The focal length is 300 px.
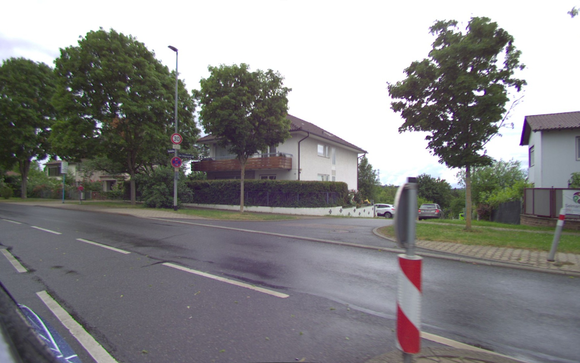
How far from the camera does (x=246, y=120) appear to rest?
14.7m

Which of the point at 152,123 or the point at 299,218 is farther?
the point at 152,123

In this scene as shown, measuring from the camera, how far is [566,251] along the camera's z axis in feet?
19.6

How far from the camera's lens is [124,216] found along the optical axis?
47.7ft

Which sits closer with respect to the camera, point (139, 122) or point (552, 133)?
point (139, 122)

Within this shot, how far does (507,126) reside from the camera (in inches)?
389

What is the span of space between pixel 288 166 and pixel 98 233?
16572mm

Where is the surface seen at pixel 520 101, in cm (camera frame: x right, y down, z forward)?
(734, -239, 940)

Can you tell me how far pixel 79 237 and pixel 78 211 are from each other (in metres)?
11.3

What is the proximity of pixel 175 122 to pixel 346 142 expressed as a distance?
2189cm

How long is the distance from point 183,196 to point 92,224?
8.33 metres

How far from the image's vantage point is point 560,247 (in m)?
6.32

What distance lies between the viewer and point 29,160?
32.2 metres

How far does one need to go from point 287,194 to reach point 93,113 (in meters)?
12.9

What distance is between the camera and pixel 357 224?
43.1ft

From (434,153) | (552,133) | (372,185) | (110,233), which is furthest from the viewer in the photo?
(372,185)

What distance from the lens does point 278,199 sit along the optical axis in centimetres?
1979

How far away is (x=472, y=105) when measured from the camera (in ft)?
30.5

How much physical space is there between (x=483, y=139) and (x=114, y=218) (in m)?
15.5

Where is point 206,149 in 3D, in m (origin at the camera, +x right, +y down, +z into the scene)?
(-8.35, -3.18, 31.98)

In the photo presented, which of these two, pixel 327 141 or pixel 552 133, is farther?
pixel 327 141

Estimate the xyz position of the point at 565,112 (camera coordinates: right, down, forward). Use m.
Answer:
(21.24, -5.02, 22.86)

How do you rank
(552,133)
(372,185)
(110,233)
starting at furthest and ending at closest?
1. (372,185)
2. (552,133)
3. (110,233)
